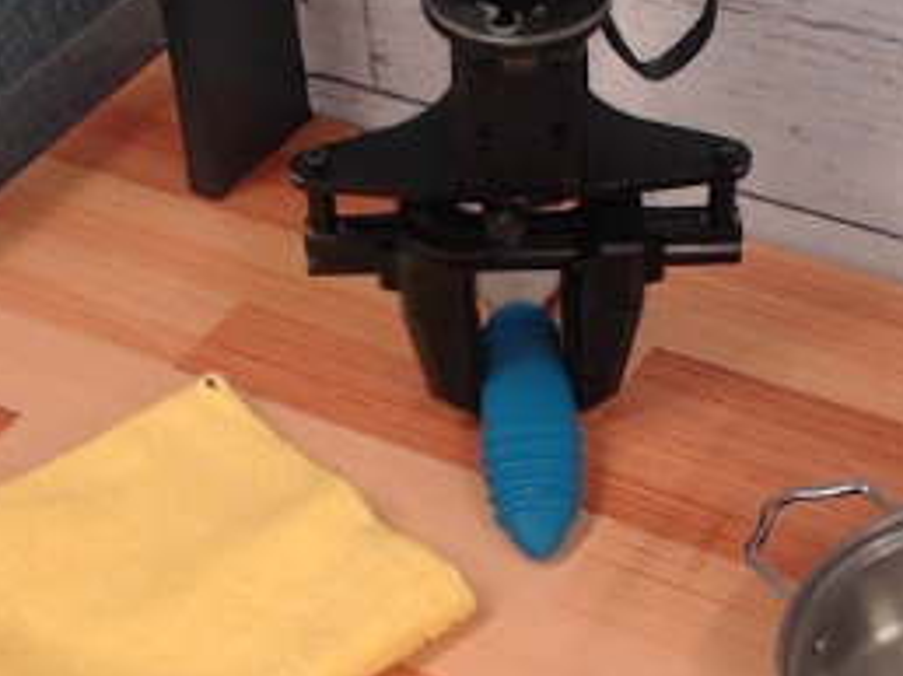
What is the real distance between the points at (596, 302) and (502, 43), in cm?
7.7
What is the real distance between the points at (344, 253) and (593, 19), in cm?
8.7
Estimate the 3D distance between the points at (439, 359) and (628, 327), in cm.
4.5
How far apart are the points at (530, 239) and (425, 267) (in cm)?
2.6
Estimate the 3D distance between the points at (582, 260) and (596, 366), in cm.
3.0
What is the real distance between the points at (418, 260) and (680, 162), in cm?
6.3
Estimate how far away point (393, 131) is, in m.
0.485
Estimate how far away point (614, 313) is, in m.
0.496
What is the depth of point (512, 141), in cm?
46.2
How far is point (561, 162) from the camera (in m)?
0.467
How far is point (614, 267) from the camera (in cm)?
48.6
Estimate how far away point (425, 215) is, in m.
0.482
